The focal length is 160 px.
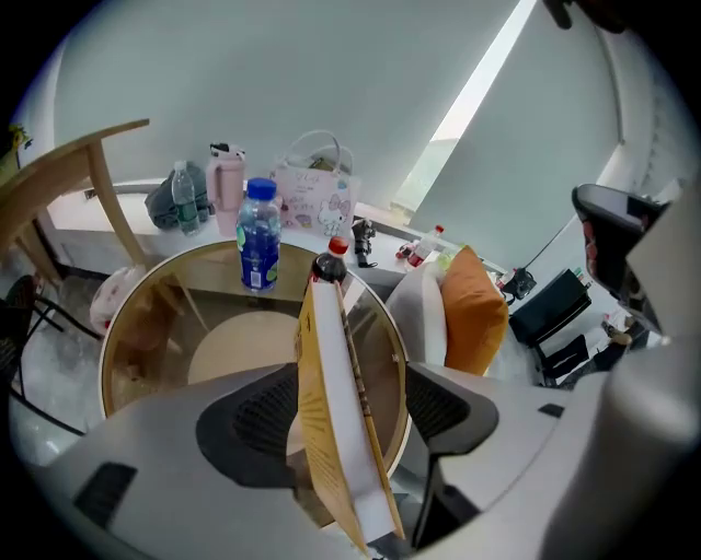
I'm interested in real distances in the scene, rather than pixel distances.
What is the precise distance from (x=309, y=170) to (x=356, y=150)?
0.245 meters

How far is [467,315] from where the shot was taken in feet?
0.942

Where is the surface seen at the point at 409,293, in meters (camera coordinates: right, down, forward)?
(0.141, 0.029, 0.410)

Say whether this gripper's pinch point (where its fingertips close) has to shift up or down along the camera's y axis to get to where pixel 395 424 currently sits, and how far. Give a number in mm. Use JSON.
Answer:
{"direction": "down", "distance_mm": 207}

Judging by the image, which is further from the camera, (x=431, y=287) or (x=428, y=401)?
(x=431, y=287)

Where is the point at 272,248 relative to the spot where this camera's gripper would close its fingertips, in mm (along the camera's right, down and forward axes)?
(-136, -106, 132)

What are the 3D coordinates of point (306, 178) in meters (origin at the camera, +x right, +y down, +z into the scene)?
(-0.134, -0.293, 0.414)

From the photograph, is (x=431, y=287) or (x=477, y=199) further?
(x=477, y=199)

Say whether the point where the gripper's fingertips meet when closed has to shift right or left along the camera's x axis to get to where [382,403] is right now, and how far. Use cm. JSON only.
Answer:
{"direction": "right", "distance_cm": 4.7}

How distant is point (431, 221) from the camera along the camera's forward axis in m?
0.734

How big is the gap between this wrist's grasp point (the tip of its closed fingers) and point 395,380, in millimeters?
258

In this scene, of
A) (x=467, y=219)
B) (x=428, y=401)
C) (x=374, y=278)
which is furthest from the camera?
(x=467, y=219)

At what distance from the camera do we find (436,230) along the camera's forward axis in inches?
22.21

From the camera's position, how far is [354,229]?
2.247 feet

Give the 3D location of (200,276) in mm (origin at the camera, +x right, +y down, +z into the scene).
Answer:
(-340, -14, 292)

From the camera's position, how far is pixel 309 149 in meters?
0.474

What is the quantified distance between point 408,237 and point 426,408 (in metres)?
0.906

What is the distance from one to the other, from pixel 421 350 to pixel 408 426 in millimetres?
150

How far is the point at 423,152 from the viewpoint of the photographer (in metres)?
0.556

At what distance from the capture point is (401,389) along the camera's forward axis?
29.3 centimetres

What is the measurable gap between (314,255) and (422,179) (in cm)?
57.6

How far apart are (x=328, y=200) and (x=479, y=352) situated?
58.1 centimetres

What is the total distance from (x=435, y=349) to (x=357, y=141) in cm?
68.7

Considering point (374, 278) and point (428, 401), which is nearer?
point (428, 401)

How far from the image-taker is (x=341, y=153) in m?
0.499

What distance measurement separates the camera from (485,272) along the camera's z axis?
38.3 centimetres

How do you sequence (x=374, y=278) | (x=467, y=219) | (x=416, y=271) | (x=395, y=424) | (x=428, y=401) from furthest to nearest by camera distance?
(x=467, y=219) → (x=374, y=278) → (x=416, y=271) → (x=395, y=424) → (x=428, y=401)
